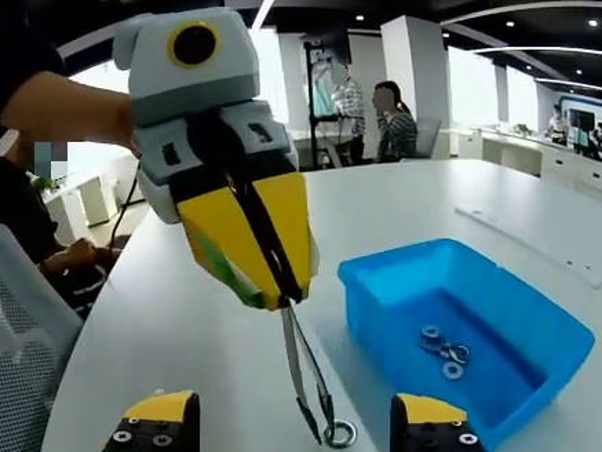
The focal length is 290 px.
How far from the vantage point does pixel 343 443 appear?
0.419ft

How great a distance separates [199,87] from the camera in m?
0.144

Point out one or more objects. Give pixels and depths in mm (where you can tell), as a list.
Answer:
- container (460,328): 200 mm
- small steel washer (340,434): 133 mm
- tweezers (303,363)

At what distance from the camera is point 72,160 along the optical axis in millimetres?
3490

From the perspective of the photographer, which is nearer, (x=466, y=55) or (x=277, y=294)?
(x=277, y=294)

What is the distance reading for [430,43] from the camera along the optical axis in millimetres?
3462

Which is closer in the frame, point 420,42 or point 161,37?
point 161,37

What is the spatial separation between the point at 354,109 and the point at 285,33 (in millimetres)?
2688

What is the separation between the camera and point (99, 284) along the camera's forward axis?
67.2 centimetres

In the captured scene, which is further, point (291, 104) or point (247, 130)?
point (291, 104)

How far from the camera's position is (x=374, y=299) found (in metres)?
0.171

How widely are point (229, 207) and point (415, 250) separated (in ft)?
0.606

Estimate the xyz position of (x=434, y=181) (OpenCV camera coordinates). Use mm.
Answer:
(329, -119, 666)

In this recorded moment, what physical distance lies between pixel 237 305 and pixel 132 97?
0.205m

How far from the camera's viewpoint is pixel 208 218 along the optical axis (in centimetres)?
9.6

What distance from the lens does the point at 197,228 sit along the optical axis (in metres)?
0.095

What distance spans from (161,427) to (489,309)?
0.237m

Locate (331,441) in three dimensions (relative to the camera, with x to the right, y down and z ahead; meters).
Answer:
(0.018, 0.119, 0.130)
